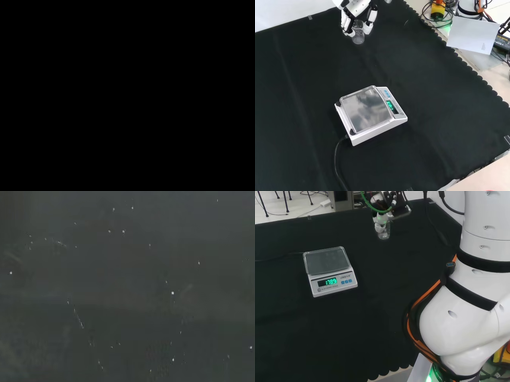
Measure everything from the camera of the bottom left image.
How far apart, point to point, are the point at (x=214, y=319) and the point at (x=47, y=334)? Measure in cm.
around 13.0 cm

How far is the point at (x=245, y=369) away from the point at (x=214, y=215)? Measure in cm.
around 13.1 cm

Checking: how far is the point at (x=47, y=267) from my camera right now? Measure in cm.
around 36.7 cm

